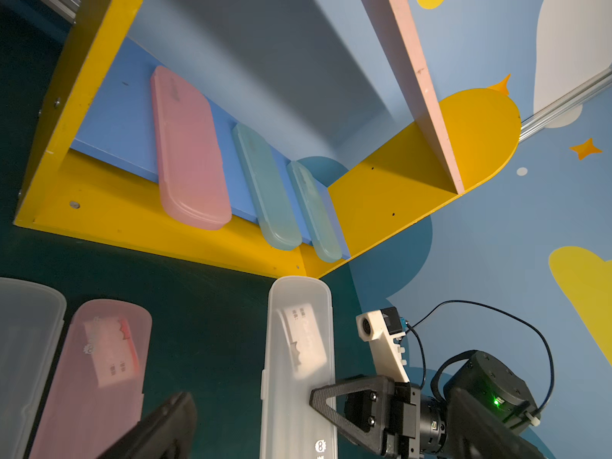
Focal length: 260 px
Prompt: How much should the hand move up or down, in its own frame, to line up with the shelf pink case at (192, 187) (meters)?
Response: For the arm to point straight at the shelf pink case at (192, 187), its up/down shift in the end effector's frame is 0.020 meters up.

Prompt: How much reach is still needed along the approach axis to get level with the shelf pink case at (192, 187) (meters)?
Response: The gripper's remaining advance to be level with the shelf pink case at (192, 187) is 0.208 meters.

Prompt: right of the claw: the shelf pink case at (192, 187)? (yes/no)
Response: no

